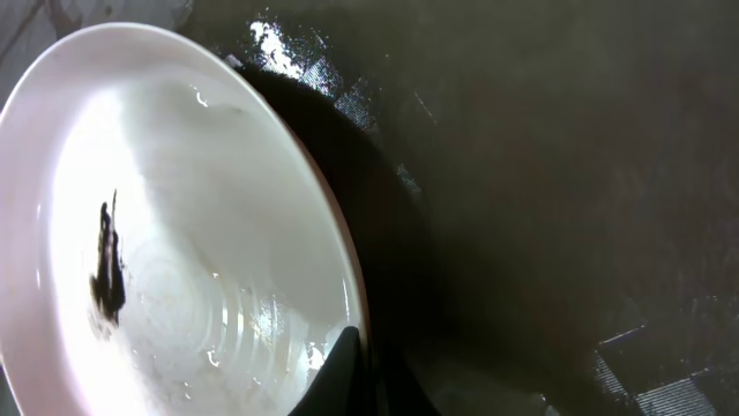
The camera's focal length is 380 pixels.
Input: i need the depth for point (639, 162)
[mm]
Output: 80 millimetres
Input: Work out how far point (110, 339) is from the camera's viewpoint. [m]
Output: 0.16 metres
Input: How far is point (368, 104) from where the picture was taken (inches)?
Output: 4 inches
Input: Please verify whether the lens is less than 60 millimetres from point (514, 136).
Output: nope
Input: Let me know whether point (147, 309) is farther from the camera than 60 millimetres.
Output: yep
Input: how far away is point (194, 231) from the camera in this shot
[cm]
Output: 13 centimetres
